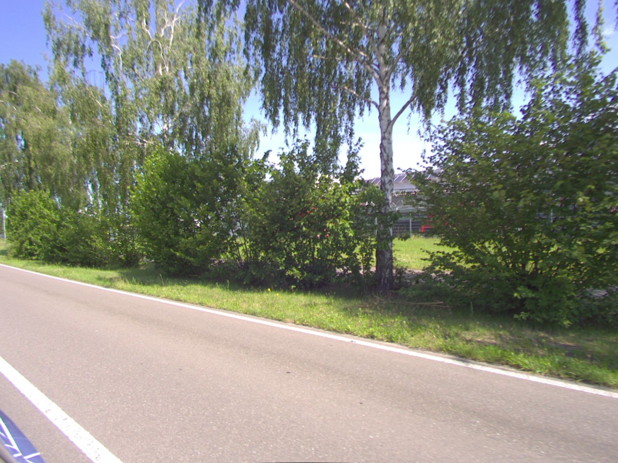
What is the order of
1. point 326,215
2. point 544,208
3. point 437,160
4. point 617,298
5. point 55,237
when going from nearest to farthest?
1. point 617,298
2. point 544,208
3. point 437,160
4. point 326,215
5. point 55,237

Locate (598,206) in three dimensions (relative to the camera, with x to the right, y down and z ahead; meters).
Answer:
(3.72, -0.32, 4.98)

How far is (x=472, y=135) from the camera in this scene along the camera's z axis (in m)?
7.15

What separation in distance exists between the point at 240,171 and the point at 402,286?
4866 millimetres

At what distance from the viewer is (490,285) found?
249 inches

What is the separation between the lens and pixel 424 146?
1055cm

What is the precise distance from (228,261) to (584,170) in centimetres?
937

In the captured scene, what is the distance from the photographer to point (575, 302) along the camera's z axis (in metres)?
5.40

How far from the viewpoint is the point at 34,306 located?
8.26m

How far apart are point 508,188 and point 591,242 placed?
1.31m

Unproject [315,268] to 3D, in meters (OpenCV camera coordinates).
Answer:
(0.17, 0.91, 9.71)

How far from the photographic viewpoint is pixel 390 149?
9.12 metres

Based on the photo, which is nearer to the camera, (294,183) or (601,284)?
(601,284)

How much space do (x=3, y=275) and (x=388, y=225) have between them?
15.8m

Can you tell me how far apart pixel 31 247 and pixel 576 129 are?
1088 inches

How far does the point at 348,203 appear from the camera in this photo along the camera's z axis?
9023mm

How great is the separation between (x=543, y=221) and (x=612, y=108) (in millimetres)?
1708

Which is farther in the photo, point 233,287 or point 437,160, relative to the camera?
point 233,287

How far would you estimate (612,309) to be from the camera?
5570 mm

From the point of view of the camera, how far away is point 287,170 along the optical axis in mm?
10429

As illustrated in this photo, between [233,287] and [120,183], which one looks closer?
[233,287]

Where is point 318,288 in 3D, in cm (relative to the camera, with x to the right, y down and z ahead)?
(26, 144, 1011)

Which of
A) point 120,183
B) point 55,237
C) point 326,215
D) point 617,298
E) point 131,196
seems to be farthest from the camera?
point 55,237
